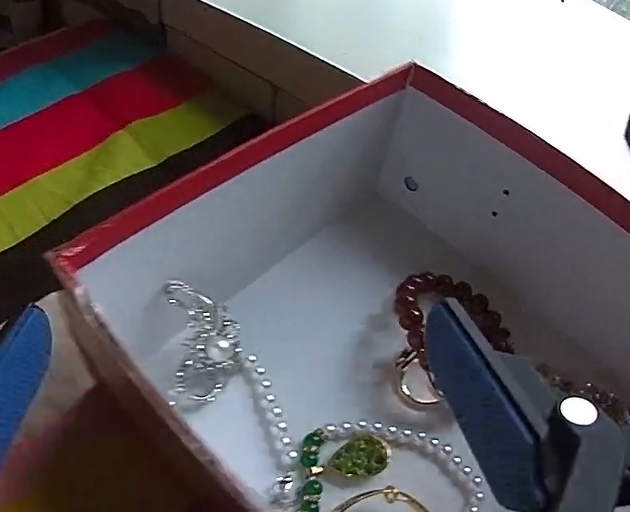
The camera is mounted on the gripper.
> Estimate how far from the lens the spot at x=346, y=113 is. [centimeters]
Somewhere near 21.8 centimeters.
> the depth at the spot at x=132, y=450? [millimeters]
192 millimeters or so.
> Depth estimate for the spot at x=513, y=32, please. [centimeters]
Approximately 36.9 centimeters.
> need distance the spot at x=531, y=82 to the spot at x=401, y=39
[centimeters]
roughly 9.7 centimeters
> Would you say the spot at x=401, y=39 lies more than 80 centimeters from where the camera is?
No
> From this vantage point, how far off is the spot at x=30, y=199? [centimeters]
It's roughly 26.4 centimeters from the lens.
